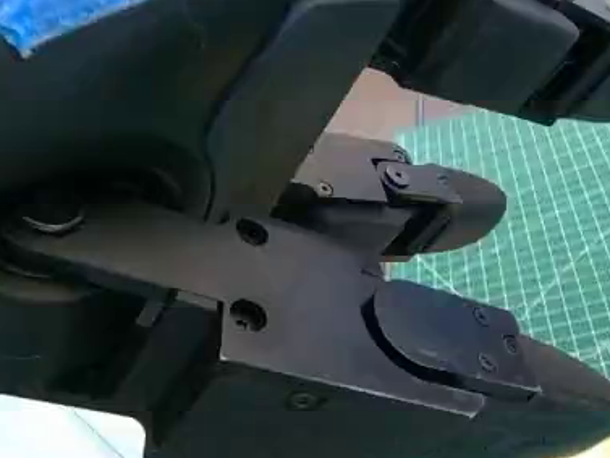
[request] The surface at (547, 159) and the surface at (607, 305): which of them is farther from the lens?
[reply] The surface at (547, 159).
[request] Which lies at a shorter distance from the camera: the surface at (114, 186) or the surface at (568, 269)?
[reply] The surface at (114, 186).
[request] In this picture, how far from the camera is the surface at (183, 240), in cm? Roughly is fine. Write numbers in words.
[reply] Seven centimetres.
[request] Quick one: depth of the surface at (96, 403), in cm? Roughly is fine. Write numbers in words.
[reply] Seven centimetres.
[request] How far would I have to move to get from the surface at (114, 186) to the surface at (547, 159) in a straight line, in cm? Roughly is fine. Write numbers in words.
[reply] Thirty-seven centimetres.
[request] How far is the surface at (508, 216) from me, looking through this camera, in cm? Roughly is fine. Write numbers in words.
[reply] Thirty-seven centimetres.
